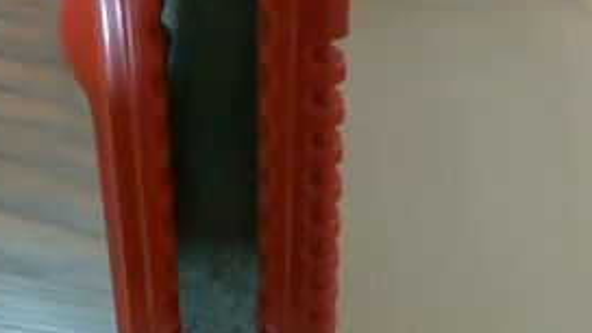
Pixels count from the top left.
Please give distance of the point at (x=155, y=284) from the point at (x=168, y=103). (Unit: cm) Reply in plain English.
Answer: Approximately 1.8 centimeters.
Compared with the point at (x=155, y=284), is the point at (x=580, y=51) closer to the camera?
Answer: No
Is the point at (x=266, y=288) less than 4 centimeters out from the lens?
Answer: No
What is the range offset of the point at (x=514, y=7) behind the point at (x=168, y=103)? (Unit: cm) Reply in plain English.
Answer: The point at (x=514, y=7) sits 17.3 centimeters further back.
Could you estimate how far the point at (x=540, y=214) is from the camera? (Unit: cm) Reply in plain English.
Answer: Depth: 19.0 centimeters.
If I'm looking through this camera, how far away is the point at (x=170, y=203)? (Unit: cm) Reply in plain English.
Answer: Maybe 6.9 centimeters.
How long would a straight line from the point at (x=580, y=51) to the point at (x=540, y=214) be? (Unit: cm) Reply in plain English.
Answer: It comes to 6.6 centimeters.
